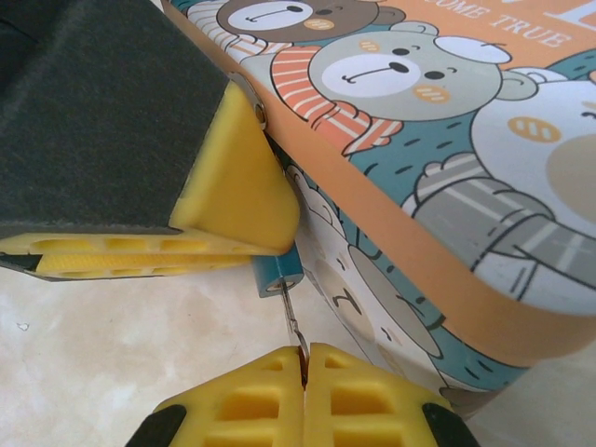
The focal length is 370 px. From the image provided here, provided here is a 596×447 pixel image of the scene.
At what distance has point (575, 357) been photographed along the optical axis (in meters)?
0.128

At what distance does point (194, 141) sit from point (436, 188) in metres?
0.045

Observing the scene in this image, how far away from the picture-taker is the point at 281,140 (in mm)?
88

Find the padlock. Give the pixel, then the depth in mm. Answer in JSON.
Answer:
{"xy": [277, 270], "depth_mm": 102}

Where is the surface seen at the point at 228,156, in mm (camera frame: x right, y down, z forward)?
(-14, -14, 73)

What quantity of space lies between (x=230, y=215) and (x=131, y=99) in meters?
0.028

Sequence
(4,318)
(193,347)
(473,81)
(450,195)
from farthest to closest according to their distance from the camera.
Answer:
(4,318), (193,347), (473,81), (450,195)

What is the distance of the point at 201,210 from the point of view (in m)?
0.069

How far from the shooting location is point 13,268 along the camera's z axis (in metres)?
0.095

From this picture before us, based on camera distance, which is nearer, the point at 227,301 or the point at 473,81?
the point at 473,81

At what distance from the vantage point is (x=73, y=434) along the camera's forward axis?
145mm

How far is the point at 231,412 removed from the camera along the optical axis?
0.237ft

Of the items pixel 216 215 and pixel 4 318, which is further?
pixel 4 318

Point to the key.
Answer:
(291, 326)

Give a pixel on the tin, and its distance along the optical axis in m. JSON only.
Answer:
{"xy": [447, 186], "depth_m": 0.061}

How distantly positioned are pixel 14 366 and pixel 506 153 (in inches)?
8.29

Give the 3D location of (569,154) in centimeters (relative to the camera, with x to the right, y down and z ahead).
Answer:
(4.8, -1.3, 6.4)

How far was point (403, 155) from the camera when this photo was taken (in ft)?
0.221

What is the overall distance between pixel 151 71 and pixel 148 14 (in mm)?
12

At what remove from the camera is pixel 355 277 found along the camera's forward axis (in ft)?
0.307
